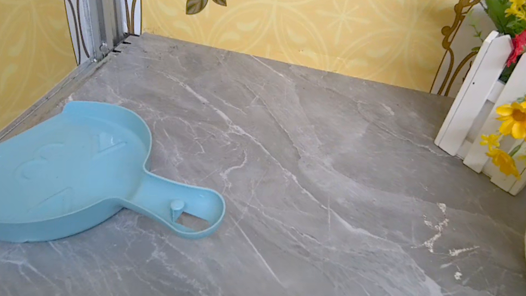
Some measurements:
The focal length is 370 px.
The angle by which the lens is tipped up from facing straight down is 54 degrees.
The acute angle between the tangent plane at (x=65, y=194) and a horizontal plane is 1 degree.
